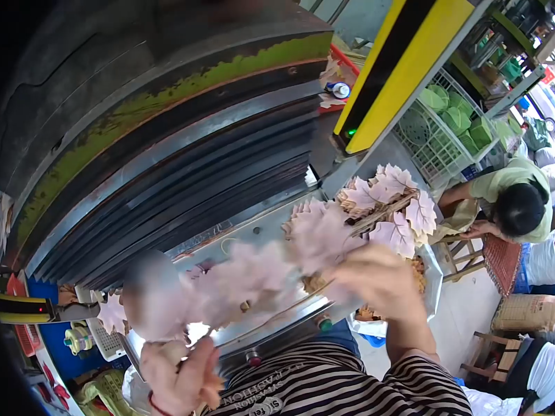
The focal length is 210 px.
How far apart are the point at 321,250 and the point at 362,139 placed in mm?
133

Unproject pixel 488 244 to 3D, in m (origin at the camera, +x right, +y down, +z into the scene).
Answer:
(0.849, 0.145, 0.535)

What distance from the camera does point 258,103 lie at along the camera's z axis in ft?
0.580

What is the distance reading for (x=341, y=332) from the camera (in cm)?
41.2

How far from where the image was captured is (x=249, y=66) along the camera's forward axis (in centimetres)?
13.5

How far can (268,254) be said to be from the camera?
0.795 ft

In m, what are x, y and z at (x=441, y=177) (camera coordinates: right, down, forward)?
(0.564, -0.111, 0.579)

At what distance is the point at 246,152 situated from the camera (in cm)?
22.8

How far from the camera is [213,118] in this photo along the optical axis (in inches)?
6.61

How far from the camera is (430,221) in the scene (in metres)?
0.338

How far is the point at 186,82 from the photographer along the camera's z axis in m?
0.122

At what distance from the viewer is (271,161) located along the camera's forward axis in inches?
10.64

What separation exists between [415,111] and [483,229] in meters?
0.557

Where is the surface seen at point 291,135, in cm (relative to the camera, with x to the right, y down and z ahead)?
(1.5, -8.5, 24.0)

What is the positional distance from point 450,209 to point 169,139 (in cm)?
105.8

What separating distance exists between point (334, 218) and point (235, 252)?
4.94 inches
